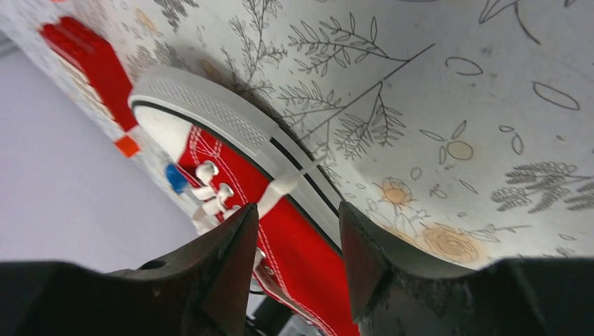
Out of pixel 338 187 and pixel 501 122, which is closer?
pixel 501 122

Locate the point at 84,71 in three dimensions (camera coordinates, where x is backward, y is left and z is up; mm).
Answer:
(-261, 188, 87)

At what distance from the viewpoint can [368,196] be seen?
0.172m

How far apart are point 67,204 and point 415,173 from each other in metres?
0.794

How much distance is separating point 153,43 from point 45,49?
38.4 centimetres

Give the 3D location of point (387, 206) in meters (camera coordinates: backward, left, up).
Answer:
(-0.167, -0.048, -0.019)

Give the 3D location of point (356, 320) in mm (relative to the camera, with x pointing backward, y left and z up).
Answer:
(-105, -20, -52)

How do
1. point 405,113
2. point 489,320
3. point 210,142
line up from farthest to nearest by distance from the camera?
point 210,142, point 405,113, point 489,320

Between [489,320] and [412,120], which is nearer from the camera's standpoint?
[489,320]

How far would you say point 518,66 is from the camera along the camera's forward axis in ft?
0.269

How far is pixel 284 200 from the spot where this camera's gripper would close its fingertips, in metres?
0.025

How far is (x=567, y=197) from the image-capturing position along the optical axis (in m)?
0.098

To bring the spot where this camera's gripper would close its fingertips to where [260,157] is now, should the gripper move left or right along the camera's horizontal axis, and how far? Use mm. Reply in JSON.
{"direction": "left", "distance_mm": 21}

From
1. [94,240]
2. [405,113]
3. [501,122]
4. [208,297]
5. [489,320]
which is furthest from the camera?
[94,240]

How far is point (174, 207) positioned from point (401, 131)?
30.09 inches

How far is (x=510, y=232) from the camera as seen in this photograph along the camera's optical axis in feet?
0.403

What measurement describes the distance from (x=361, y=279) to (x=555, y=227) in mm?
76

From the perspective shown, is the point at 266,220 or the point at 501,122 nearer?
the point at 501,122

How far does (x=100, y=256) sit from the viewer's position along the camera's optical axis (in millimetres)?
693

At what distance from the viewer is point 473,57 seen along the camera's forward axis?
0.088 m

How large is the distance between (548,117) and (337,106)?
0.076 m

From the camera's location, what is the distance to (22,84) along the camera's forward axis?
0.666 m

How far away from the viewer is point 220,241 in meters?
0.094

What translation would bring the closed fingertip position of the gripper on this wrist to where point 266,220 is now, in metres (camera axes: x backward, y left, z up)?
(-0.031, 0.019, -0.011)

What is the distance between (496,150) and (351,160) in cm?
7.0

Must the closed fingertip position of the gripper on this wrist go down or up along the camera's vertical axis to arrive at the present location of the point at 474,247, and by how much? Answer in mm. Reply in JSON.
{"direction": "down", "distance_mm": 18}

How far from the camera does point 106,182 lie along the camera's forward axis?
28.27 inches
